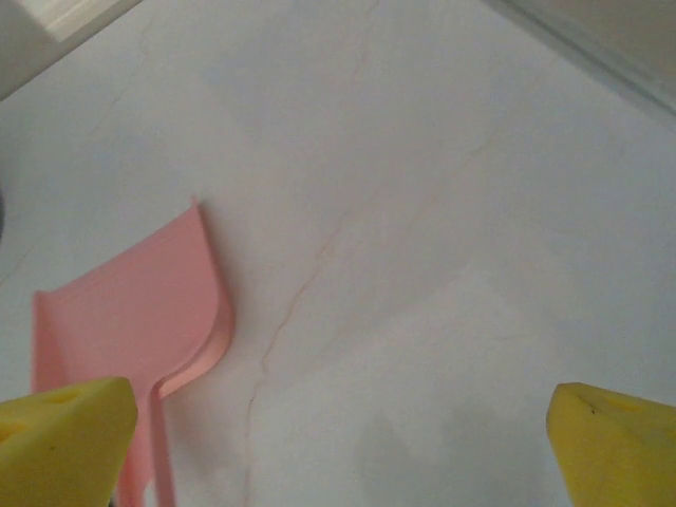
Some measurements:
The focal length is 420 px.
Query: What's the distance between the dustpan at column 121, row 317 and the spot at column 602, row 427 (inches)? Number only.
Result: 11.5
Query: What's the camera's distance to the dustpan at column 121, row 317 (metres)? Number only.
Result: 0.290
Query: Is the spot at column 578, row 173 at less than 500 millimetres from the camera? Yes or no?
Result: Yes
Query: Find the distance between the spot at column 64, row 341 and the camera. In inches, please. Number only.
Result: 11.7
